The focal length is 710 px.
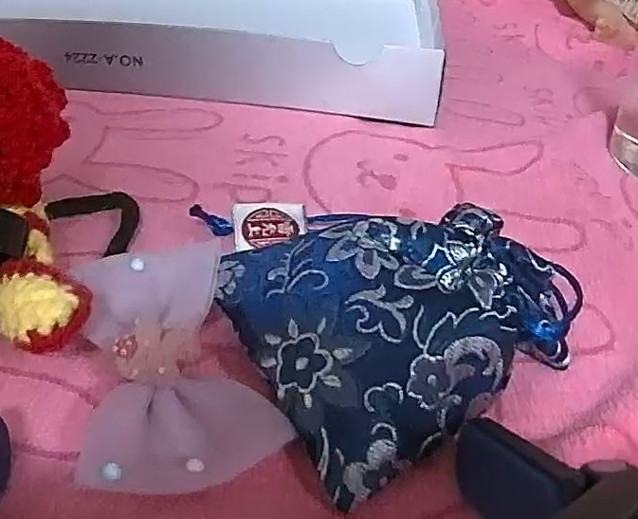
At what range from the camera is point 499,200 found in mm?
265

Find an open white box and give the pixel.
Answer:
(210, 29)

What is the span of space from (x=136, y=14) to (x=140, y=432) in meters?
0.324

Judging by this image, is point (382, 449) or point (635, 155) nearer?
point (382, 449)

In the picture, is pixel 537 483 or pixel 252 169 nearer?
pixel 537 483

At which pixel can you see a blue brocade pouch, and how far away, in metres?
(381,333), 0.160 metres

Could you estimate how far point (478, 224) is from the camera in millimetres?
206

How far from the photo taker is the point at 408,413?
0.511 ft

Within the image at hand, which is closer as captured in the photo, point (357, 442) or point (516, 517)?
point (516, 517)

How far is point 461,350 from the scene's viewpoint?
162 mm

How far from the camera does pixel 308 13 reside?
422mm

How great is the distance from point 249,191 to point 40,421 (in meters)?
0.120

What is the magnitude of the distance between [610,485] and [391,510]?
0.074 m

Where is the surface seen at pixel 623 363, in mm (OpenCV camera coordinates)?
(92, 31, 198)

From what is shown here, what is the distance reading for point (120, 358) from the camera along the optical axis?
157mm

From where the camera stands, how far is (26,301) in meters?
0.155

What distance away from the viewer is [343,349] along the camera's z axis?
16.0cm

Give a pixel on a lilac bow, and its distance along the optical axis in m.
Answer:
[163, 390], 0.158 m

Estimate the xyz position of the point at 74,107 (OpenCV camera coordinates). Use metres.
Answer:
(-0.108, -0.068, 0.297)

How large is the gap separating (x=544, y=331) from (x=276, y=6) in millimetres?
317
